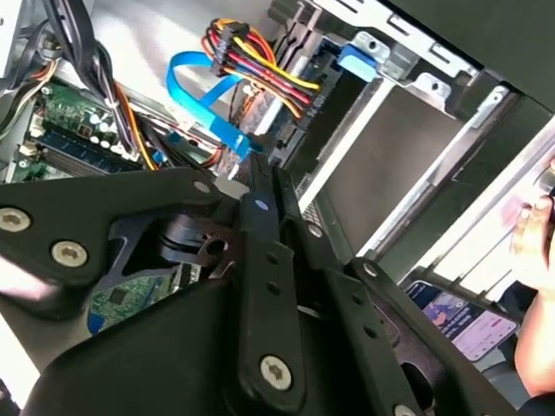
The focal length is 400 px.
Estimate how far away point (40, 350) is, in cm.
6.6
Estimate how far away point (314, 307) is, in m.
0.102
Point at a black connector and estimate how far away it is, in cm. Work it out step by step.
Location: (234, 30)
Edges: (215, 73), (241, 22)
Apparent span = √((241 − 215)² + (73 − 22)²) = 57 px
Actual span ≈ 2.5 cm
Depth = focal length × actual span / apparent span = 400 × 2.5 / 57 = 17.5 cm
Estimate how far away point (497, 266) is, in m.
0.424
